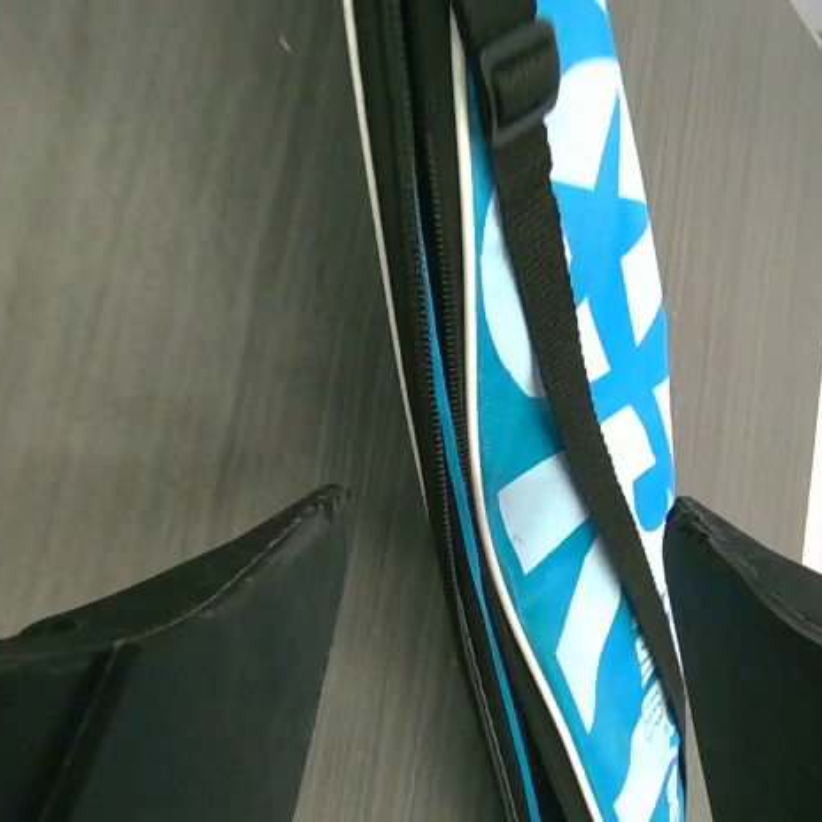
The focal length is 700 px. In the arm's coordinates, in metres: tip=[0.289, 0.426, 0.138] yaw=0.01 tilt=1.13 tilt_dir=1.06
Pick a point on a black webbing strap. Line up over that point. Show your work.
Black webbing strap: pixel (511, 45)
Where the gripper would land: (250, 482)
Offset right in the picture ~ -0.014 m (measured in the arm's xy plane; from this camera angle, the point appears right of the landing spot)
Offset up in the picture ~ 0.091 m
Picture right, in the arm's axes = (cos(yaw), sin(yaw)) = (cos(0.01), sin(0.01)) = (1.000, 0.010)
Picture up, in the arm's axes = (-sin(yaw), cos(yaw)) = (-0.010, 1.000)
Move = offset right * picture right + offset up * picture up = -0.014 * (1.000, 0.010) + 0.091 * (-0.010, 1.000) = (-0.015, 0.091) m
Goal = tip + move = (0.289, 0.426) + (-0.015, 0.091) = (0.274, 0.517) m
Distance to move = sqrt((-0.015)**2 + 0.091**2) = 0.092 m
Lined up before the move (within 0.02 m)? 0.092 >= 0.02, so no
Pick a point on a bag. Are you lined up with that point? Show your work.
Bag: pixel (527, 314)
Where the gripper would land: (250, 482)
Offset right in the picture ~ 0.018 m
Offset up in the picture ~ 0.046 m
Picture right, in the arm's axes = (cos(yaw), sin(yaw)) = (cos(0.01), sin(0.01)) = (1.000, 0.010)
Picture up, in the arm's axes = (-sin(yaw), cos(yaw)) = (-0.010, 1.000)
Move = offset right * picture right + offset up * picture up = 0.018 * (1.000, 0.010) + 0.046 * (-0.010, 1.000) = (0.018, 0.046) m
Goal = tip + move = (0.289, 0.426) + (0.018, 0.046) = (0.307, 0.472) m
Distance to move = sqrt(0.018**2 + 0.046**2) = 0.049 m
Lined up (within 0.02 m)? 0.049 >= 0.02, so no
